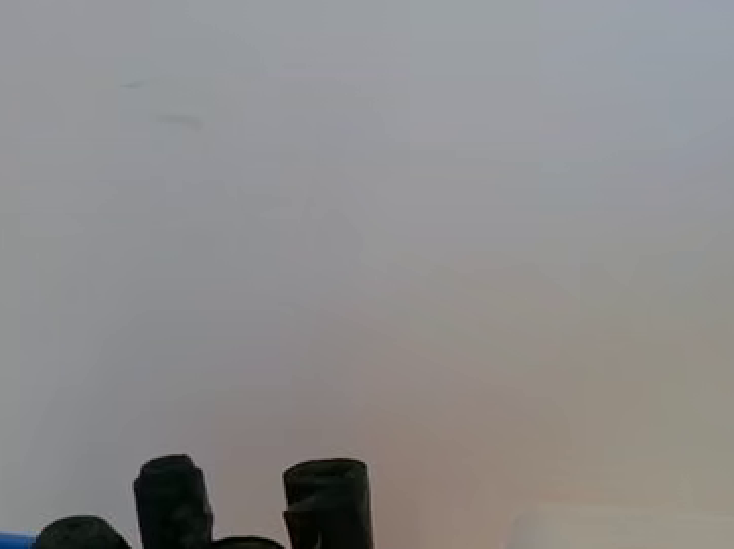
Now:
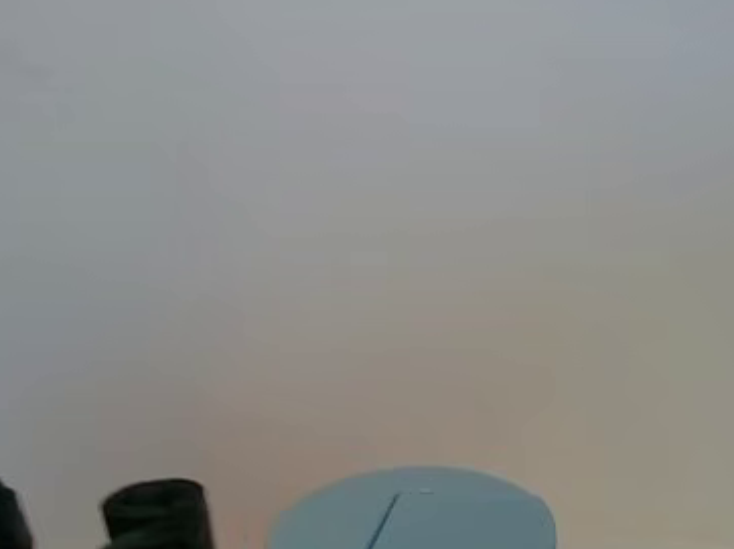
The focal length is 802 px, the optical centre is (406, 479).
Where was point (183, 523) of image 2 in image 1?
[352, 490]
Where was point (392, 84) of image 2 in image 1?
[517, 140]
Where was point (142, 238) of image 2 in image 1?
[293, 267]
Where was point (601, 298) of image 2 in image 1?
[689, 317]
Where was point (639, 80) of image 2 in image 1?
[725, 136]
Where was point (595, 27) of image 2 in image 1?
[689, 95]
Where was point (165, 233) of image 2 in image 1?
[313, 264]
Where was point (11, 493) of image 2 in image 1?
[198, 471]
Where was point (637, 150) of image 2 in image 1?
[723, 194]
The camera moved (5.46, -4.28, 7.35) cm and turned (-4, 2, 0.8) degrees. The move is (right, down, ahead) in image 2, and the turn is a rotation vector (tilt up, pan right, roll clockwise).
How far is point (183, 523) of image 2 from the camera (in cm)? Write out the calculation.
Same point in image 1: (352, 490)
Lens distortion: small
Corrected for the turn = (352, 490) rotated by (4, -2, -0.8) degrees = (323, 435)
Parallax in x = 323 - 183 = 140 px
Pixels from centre = 323 - 406 = -83 px
Depth = (focal length · move right - pixels from centre · move ahead) / parallax = (802 · 5.46 - (-83) · 7.35) / 140 = (4378.92 - (-610.05)) / 140 = 4988.97 / 140 = 35.6 cm
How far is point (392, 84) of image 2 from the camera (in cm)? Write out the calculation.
Same point in image 1: (517, 140)
Lens distortion: small
Corrected for the turn = (517, 140) rotated by (4, -2, -0.8) degrees = (486, 72)
Parallax in x = 486 - 392 = 94 px
Pixels from centre = 486 - 406 = 80 px
Depth = (focal length · move right - pixels from centre · move ahead) / parallax = (802 · 5.46 - 80 · 7.35) / 94 = (4378.92 - 588) / 94 = 3790.92 / 94 = 40.3 cm
